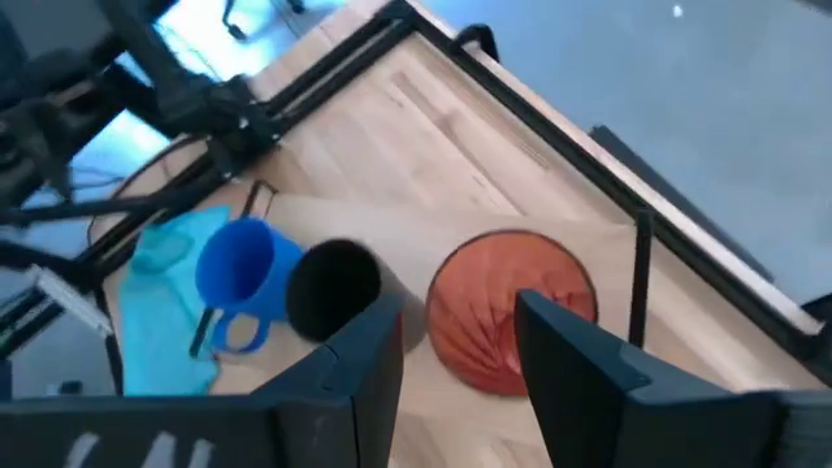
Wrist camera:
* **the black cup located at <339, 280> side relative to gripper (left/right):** left
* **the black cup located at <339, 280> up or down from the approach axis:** down
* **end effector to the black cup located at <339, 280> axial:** 22 cm
